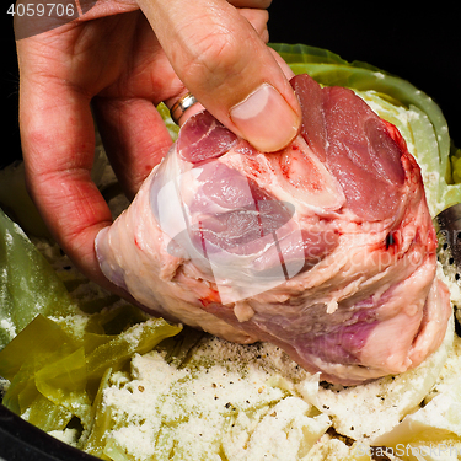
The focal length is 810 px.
Query: Taking depth into account, what's the distance between point (396, 176) and the raw lamb meat at pixel (291, 240)?
Result: The distance of point (396, 176) from the raw lamb meat at pixel (291, 240) is about 43 millimeters.
Query: What is the depth value of the raw lamb meat at pixel (291, 240)?
Result: From the viewpoint of this photo, the raw lamb meat at pixel (291, 240) is 251 millimeters away.
Query: Check the photo: how much farther is point (150, 141) than point (396, 176)?
Result: From the camera, point (150, 141) is more distant than point (396, 176) by 79 millimeters.
Query: the depth at point (30, 296)?
Result: Measured from the camera, point (30, 296) is 304 millimeters away.
